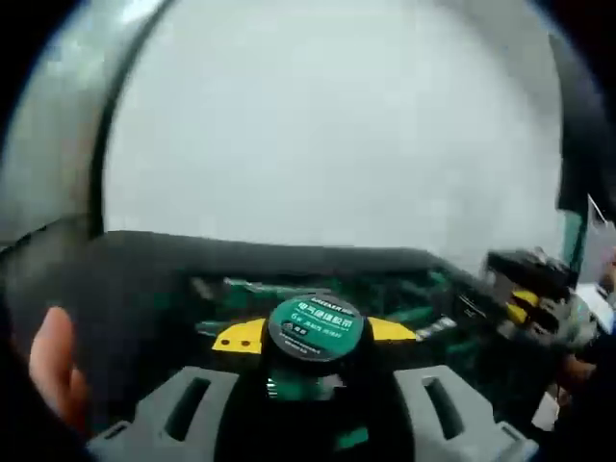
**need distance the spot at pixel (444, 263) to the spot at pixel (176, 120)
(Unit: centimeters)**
Best guess: 96.3 cm.

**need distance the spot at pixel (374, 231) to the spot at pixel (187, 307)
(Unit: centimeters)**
Best guess: 62.4 cm.

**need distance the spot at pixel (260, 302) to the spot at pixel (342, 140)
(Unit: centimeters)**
Best guess: 52.0 cm.

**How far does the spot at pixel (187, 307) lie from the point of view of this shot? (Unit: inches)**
About 8.1 in.

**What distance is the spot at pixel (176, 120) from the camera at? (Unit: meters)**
Roughly 0.443 m from the viewpoint.

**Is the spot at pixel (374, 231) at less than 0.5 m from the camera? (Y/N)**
N.

